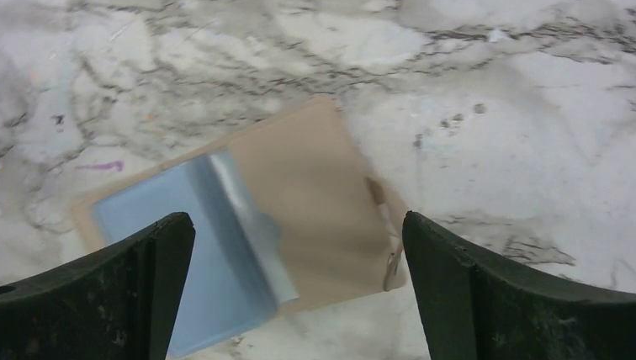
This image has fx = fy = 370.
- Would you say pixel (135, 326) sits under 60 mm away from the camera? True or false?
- False.
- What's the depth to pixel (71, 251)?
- Its depth is about 204 mm.
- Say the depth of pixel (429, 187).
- Looks like 198 mm.
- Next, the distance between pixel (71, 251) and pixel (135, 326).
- roughly 138 mm
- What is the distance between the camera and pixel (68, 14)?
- Looks like 183 mm.
